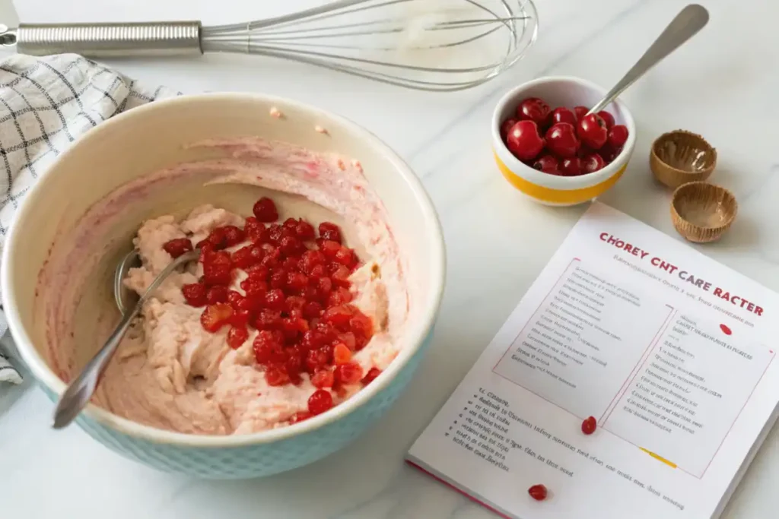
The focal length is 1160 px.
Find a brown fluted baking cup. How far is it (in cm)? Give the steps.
Pixel: (703, 211)
Edges: (671, 210), (736, 213)
Size in pixels = sqrt((736 - 671)^2 + (213 - 210)^2) = 65 px
Actual size ≈ 4.4 cm
Depth = focal length * actual size / size in pixels = 1160 * 4.4 / 65 = 78.5 cm
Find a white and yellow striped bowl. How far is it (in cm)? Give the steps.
Pixel: (548, 182)
Edges: (539, 77), (578, 202)
Size in pixels = sqrt((578 - 539)^2 + (202 - 77)^2) = 131 px
Actual size ≈ 8.8 cm
Depth = focal length * actual size / size in pixels = 1160 * 8.8 / 131 = 77.9 cm
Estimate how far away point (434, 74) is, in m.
0.879
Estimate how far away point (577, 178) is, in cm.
75.8
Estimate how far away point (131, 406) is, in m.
0.656
